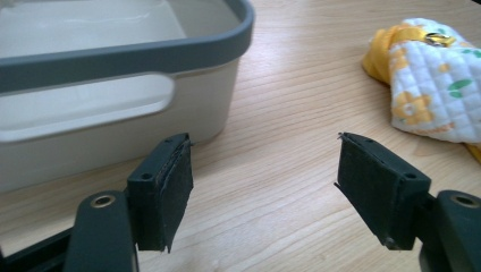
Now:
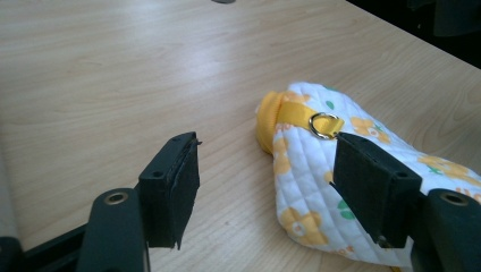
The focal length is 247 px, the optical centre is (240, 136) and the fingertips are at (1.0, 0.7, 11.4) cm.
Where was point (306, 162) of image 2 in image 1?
[424, 60]
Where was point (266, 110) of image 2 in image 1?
[379, 39]
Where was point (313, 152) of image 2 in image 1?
[430, 53]
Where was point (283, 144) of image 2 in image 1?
[400, 52]
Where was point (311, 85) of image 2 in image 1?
[424, 19]
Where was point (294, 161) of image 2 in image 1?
[412, 60]
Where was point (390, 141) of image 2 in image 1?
out of view
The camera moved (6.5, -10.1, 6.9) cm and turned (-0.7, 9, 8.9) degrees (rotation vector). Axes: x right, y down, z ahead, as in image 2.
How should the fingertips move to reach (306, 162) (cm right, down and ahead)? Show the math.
Same point in image 1: (424, 60)
Lens distortion: small
With the camera's turn undone = (424, 60) rotated by (0.7, -9, -8.9) degrees = (358, 41)
Parallax in y = 41 - 162 = -121 px
Pixels from centre = 41 - 136 = -95 px
Depth = (focal length × move down - pixels from centre × move ahead) / parallax = (247 × (-10.1) - (-95) × 6.9) / (-121) = (-2494.7 - (-655.5)) / (-121) = -1839.2 / (-121) = 15.2 cm
Right of the camera = (x - centre x) × depth / focal length = (306 - 240) × 15.2 / 247 = 4.1 cm
Down from the camera = (y - centre y) × depth / focal length = (162 - 136) × 15.2 / 247 = 1.6 cm
Offset = (right, down, depth) - fingertips = (4.1, 1.6, 15.2) - (1.0, 0.7, 11.4) = (3.1, 0.9, 3.8) cm
Between the fingers? no
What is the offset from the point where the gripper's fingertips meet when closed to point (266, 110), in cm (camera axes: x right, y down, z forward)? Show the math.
Same point in image 1: (379, 39)
Lens distortion: small
With the camera's turn undone = (379, 39) rotated by (0.7, -9, -8.9) degrees = (317, 26)
Parallax in y = 26 - 110 = -84 px
Pixels from centre = 26 - 136 = -110 px
Depth = (focal length × move down - pixels from centre × move ahead) / parallax = (247 × (-10.1) - (-110) × 6.9) / (-84) = (-2494.7 - (-759)) / (-84) = -1735.7 / (-84) = 20.7 cm
Right of the camera = (x - centre x) × depth / focal length = (266 - 240) × 20.7 / 247 = 2.2 cm
Down from the camera = (y - centre y) × depth / focal length = (110 - 136) × 20.7 / 247 = -2.2 cm
Offset = (right, down, depth) - fingertips = (2.2, -2.2, 20.7) - (1.0, 0.7, 11.4) = (1.2, -2.9, 9.3) cm
Between the fingers? no
